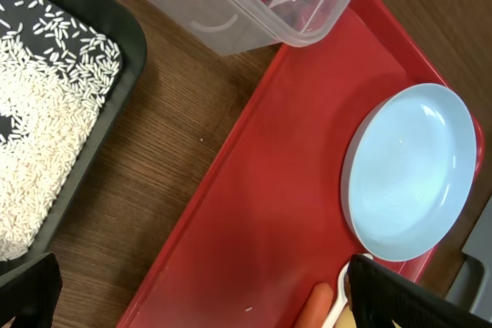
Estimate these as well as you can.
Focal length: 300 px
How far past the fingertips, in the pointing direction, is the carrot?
About 12.8 cm.

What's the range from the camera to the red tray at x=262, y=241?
About 27.1 cm.

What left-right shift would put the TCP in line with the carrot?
Right 11.2 cm.

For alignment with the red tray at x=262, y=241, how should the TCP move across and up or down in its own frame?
Right 5.3 cm, down 11.0 cm.

